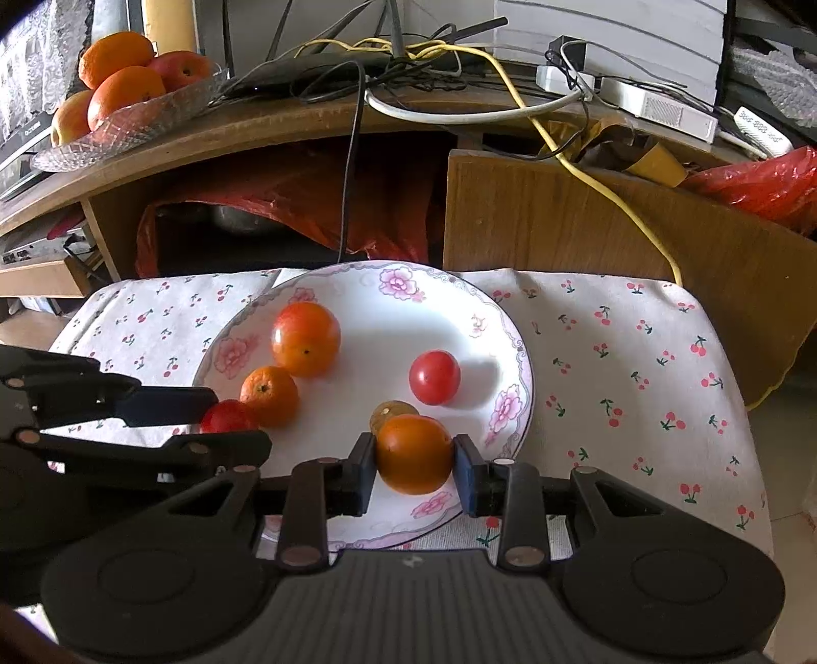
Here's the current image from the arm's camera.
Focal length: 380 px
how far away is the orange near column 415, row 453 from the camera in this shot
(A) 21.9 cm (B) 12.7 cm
B

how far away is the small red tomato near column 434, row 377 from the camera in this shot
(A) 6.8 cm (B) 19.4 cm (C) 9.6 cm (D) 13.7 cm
B

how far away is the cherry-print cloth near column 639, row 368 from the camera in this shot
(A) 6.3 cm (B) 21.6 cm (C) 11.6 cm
B

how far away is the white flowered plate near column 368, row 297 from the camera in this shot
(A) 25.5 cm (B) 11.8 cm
A

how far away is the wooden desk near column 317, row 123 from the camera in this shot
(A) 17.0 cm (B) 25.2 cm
B

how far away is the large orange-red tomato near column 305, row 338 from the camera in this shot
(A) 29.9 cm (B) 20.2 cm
B

